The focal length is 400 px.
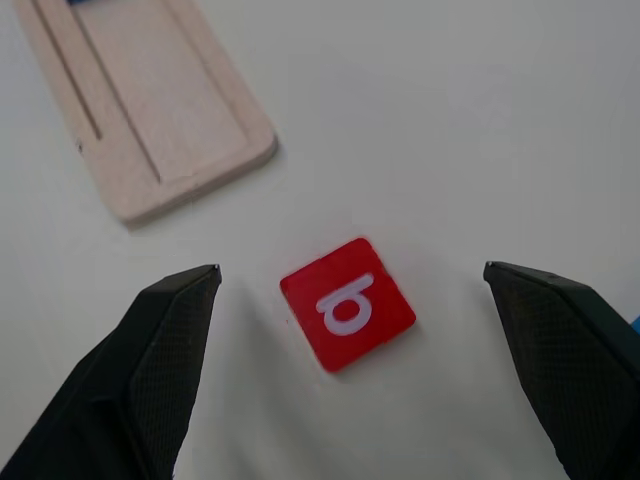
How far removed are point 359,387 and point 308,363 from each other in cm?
1.6

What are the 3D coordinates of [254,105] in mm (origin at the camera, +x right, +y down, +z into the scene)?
(-22, -49, 144)

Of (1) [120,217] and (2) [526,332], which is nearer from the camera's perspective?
(2) [526,332]

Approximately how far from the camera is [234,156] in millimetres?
137

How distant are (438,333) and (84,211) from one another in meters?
0.121

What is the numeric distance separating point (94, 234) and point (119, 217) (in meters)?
0.011

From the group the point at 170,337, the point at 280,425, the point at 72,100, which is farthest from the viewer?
the point at 72,100

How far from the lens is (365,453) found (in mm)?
107

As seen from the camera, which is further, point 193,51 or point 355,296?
point 193,51

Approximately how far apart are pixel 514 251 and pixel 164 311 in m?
0.104

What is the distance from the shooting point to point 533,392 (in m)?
0.081

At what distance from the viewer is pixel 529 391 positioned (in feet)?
0.272

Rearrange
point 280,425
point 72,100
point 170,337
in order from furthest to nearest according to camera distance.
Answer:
point 72,100
point 280,425
point 170,337

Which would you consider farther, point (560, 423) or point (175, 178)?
point (175, 178)

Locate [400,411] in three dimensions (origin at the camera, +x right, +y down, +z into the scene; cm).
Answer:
(2.4, 4.8, 10.9)

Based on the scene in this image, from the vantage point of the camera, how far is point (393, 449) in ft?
0.351

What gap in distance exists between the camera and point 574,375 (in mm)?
68

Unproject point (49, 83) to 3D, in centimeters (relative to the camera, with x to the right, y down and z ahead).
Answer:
(-9.7, -5.7, 14.2)

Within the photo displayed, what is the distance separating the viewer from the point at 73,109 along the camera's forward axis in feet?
0.456

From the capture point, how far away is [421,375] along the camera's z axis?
0.111 meters

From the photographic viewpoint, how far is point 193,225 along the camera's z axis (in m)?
0.131

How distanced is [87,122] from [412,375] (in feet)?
0.449

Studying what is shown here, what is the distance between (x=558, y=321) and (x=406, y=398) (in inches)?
2.02
